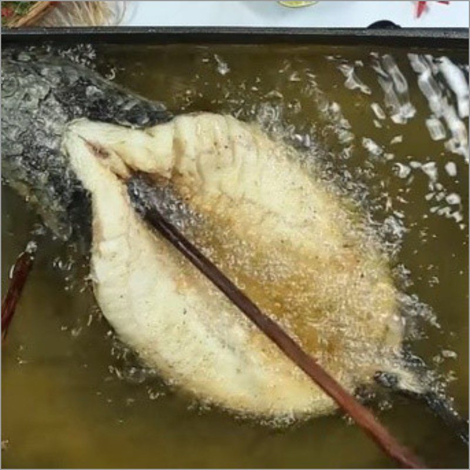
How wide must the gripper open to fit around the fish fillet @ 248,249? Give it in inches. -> 6.0 inches
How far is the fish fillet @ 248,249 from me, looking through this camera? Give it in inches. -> 34.5 inches
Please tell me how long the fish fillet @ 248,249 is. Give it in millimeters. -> 240 millimeters
